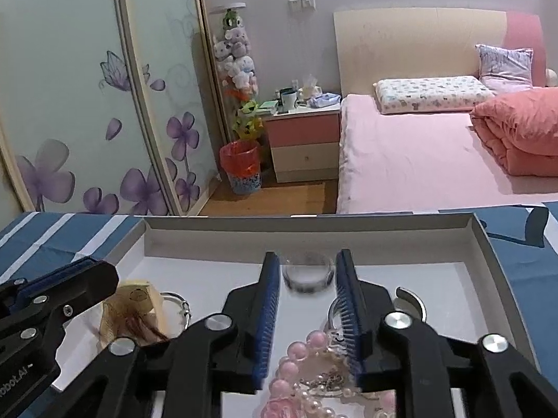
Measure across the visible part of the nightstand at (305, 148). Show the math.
Physical span: about 46.4 cm
Edges: (301, 106), (308, 180)
Span in pixels = sqrt((308 - 301)^2 + (180 - 106)^2) = 74 px
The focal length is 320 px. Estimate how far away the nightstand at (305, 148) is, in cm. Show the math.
Depth = focal length * physical span / span in pixels = 320 * 46.4 / 74 = 200.6 cm
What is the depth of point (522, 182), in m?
0.887
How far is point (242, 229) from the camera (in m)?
0.291
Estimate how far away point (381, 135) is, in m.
1.377
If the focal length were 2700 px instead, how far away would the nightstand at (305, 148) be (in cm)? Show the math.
Depth = focal length * physical span / span in pixels = 2700 * 46.4 / 74 = 1693.0 cm
